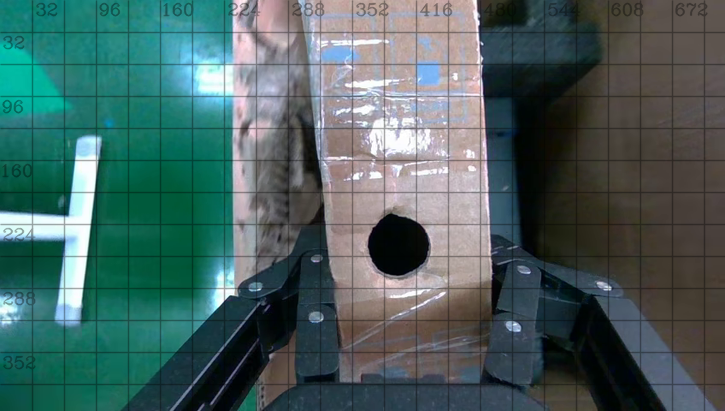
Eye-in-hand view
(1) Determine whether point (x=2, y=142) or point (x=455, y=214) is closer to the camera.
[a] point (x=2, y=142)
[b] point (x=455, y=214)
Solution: [b]
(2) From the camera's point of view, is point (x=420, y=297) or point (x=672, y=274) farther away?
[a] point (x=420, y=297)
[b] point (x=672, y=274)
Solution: [b]
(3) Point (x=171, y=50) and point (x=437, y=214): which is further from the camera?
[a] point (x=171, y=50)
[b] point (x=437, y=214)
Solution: [a]
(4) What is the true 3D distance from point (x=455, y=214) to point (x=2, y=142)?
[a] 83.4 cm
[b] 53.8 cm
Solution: [b]
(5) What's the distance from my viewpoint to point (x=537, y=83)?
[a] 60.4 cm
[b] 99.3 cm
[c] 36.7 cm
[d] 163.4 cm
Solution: [c]
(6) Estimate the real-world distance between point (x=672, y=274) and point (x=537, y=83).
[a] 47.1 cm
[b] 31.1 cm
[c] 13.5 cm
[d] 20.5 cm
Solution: [d]
